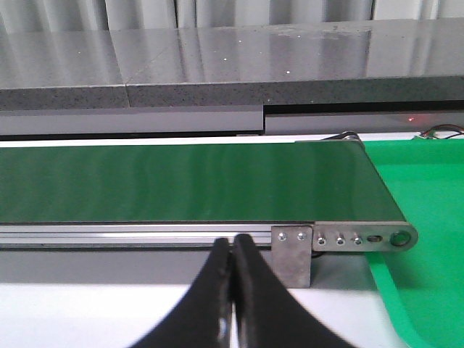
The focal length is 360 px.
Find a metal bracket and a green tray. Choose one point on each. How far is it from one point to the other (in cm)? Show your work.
Metal bracket: at (291, 241), depth ≈ 29.7 cm
Green tray: at (419, 280), depth ≈ 31.8 cm
Difference in the image plane ≈ 12.3 cm
Depth difference = 31.8 − 29.7 = 2.1 cm
Distance = √(difference in the image plane² + depth difference²) = √(12.3² + 2.1²) = 12.5 cm
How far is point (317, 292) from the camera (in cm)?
31.7
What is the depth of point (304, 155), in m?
0.391
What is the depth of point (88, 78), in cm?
62.2
